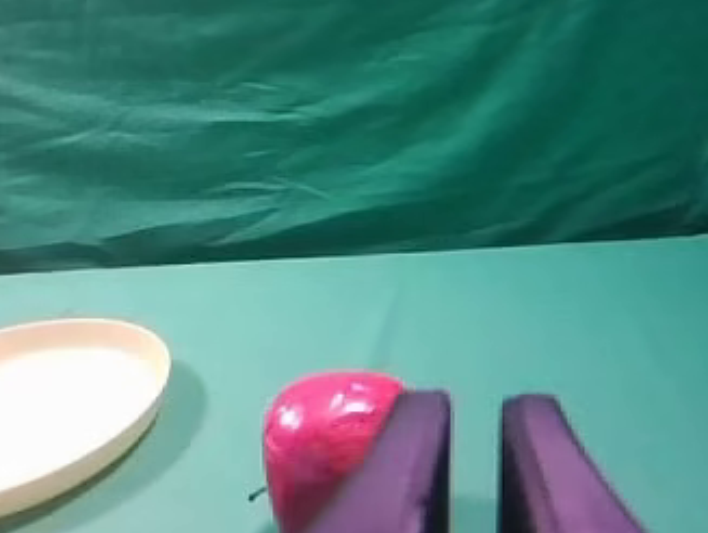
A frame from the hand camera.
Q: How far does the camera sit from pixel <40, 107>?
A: The distance between the camera and pixel <40, 107> comes out to 81.5cm.
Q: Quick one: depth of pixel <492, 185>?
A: From the lens, pixel <492, 185> is about 77.8cm away.
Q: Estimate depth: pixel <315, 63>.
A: The distance between the lens and pixel <315, 63> is 76.3cm.
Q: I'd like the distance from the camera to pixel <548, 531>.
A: Pixel <548, 531> has a depth from the camera of 8.9cm.
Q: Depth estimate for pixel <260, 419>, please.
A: Pixel <260, 419> sits 60.4cm from the camera.
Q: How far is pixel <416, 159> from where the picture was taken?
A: Looking through the camera, pixel <416, 159> is about 78.0cm away.
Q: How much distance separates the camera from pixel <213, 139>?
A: Seen from the camera, pixel <213, 139> lies at a depth of 80.2cm.
